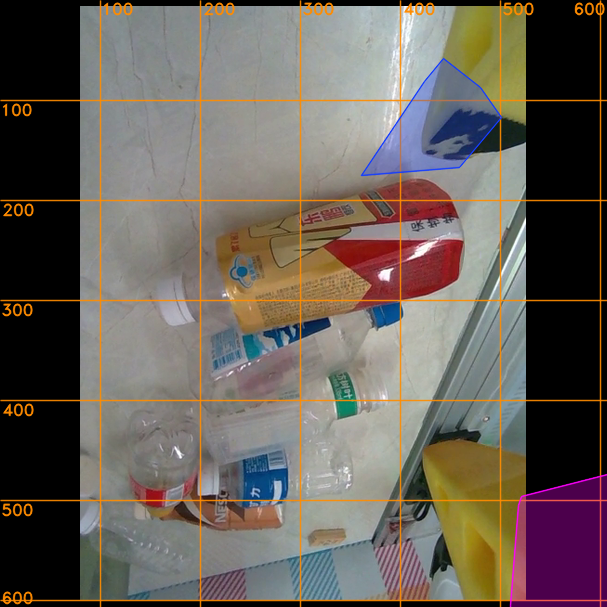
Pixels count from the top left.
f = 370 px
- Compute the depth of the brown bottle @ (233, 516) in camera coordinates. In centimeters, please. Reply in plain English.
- Its depth is about 39.4 cm.
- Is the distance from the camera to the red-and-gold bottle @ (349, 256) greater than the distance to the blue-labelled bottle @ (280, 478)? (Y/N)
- N.
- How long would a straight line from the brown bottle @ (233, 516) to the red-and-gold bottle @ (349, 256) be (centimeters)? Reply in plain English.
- Around 33.6 cm.
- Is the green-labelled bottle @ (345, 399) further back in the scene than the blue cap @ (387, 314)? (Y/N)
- Y.
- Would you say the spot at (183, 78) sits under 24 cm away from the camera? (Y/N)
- Y.
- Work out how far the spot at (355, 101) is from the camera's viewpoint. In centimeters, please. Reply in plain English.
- 20.9 cm.
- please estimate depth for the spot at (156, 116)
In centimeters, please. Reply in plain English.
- Roughly 19.3 cm.
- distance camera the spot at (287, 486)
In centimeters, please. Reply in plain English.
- It's roughly 36.7 cm from the lens.
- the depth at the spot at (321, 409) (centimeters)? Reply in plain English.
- The spot at (321, 409) sits about 31.0 cm away.
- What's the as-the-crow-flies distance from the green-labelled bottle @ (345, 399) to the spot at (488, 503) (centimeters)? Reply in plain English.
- Around 25.5 cm.
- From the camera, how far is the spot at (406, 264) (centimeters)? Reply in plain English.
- 20.7 cm.
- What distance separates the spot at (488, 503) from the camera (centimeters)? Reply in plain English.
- The camera is 6.7 cm from the spot at (488, 503).
